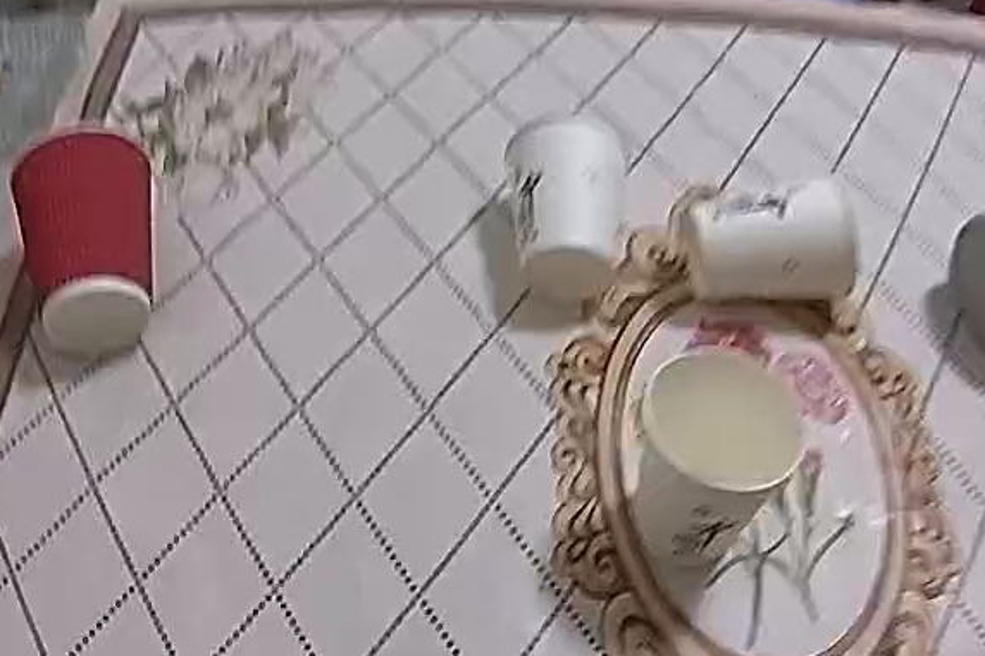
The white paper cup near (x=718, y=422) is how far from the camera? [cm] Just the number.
45.2

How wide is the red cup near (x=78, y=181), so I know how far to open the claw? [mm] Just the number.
76

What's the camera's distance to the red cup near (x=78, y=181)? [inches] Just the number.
23.3

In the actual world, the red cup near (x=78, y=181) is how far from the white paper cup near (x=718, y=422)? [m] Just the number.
0.379

